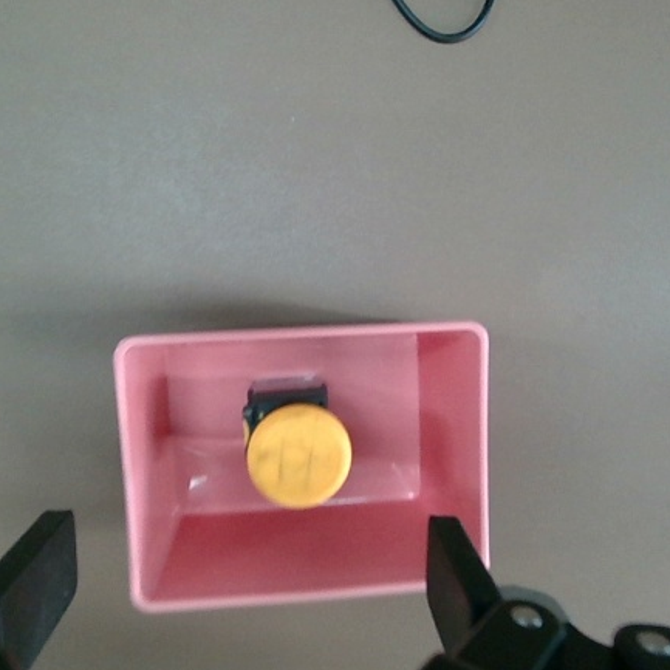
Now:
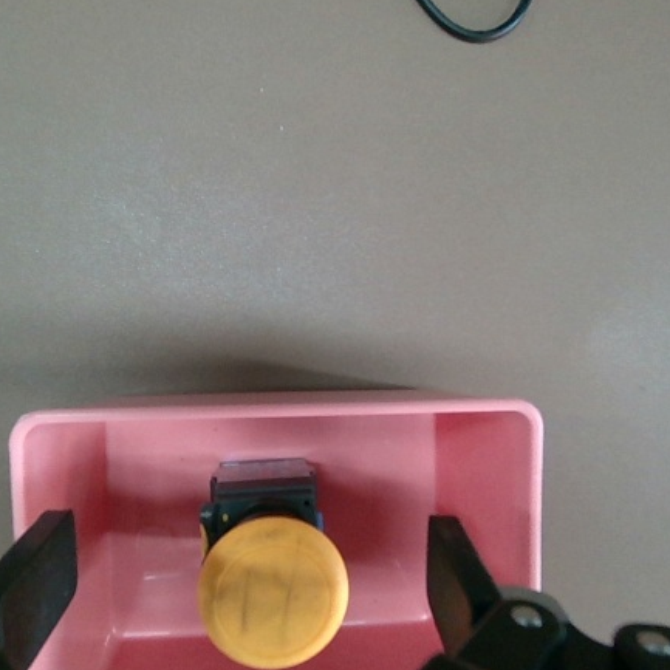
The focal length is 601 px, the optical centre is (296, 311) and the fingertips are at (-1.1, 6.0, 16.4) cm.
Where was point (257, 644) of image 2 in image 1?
[290, 489]
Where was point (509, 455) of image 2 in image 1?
[467, 364]
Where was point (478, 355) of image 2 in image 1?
[451, 293]
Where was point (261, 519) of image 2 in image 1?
[290, 406]
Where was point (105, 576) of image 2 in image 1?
[170, 466]
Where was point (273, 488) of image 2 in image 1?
[296, 393]
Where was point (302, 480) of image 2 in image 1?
[316, 389]
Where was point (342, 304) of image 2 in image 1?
[344, 257]
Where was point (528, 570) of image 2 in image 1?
[479, 447]
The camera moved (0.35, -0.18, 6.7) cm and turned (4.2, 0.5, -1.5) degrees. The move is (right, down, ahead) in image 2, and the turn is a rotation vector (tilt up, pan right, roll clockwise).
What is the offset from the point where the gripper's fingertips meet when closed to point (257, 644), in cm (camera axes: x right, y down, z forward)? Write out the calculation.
Match in image 1: (290, 489)
Lens distortion: small
Without the rotation = (290, 489) rotated by (-4.2, -0.5, 1.5) degrees = (279, 538)
Parallax in y = 538 - 644 = -106 px
Pixels from centre = 538 - 311 = 227 px
Depth = (focal length * move down - pixels from centre * move ahead) / parallax = (601 * (-0.18) - 227 * 6.7) / (-106) = (-108.18 - 1520.9) / (-106) = -1629.08 / (-106) = 15.4 cm
Right of the camera = (x - centre x) * depth / focal length = (257 - 296) * 15.4 / 601 = -1.0 cm
Down from the camera = (y - centre y) * depth / focal length = (644 - 311) * 15.4 / 601 = 8.5 cm
From the fingertips = (right, down, depth) - fingertips = (-1.0, 8.5, 15.4) - (-1.1, 6.0, 16.4) = (0.1, 2.5, -1.0) cm
Would the fingertips close on that exact spot? no
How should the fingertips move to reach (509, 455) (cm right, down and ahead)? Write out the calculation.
Match in image 1: (467, 364)
Lens distortion: small
Without the rotation = (467, 364) rotated by (-4.2, -0.5, 1.5) degrees = (461, 413)
Parallax in x = 461 - 509 = -48 px
Pixels from centre = 461 - 296 = 165 px
Depth = (focal length * move right - pixels from centre * move ahead) / parallax = (601 * 0.35 - 165 * 6.7) / (-48) = (210.35 - 1105.5) / (-48) = -895.15 / (-48) = 18.6 cm
Right of the camera = (x - centre x) * depth / focal length = (509 - 296) * 18.6 / 601 = 6.6 cm
Down from the camera = (y - centre y) * depth / focal length = (455 - 311) * 18.6 / 601 = 4.5 cm
From the fingertips = (right, down, depth) - fingertips = (6.6, 4.5, 18.6) - (-1.1, 6.0, 16.4) = (7.7, -1.5, 2.2) cm
Would the fingertips close on that exact spot? no
